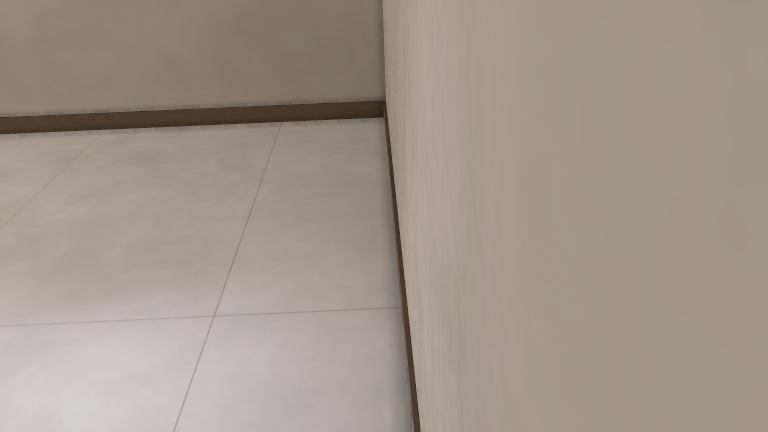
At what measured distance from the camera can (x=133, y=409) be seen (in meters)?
1.167

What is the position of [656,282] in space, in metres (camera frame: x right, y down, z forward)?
(0.056, 0.014, 0.118)

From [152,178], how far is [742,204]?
223.8 cm

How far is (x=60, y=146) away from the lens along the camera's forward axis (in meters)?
2.436

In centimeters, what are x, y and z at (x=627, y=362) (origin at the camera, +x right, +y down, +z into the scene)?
(5.7, 3.4, 13.4)

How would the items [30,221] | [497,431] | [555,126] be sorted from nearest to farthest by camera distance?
[555,126], [497,431], [30,221]

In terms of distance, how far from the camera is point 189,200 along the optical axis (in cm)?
196.2

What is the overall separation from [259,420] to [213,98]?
1770 millimetres

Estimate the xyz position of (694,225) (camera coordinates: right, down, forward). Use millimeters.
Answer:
(56, 2, 103)

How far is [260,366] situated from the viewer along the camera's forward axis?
4.137 feet

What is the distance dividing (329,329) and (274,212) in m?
0.623

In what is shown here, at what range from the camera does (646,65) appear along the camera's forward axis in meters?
0.118

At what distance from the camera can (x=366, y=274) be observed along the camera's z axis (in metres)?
1.548

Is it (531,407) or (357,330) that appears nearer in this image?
(531,407)

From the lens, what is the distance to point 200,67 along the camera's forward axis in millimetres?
2480

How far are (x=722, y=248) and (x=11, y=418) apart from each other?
1397mm

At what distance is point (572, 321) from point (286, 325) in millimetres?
1262

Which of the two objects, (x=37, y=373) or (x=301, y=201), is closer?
(x=37, y=373)

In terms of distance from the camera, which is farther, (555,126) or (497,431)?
(497,431)

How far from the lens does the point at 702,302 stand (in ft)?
0.333

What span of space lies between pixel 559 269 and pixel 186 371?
4.015 feet

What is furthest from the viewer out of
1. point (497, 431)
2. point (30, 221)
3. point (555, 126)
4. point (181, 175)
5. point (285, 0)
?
point (285, 0)

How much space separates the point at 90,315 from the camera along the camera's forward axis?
1437mm
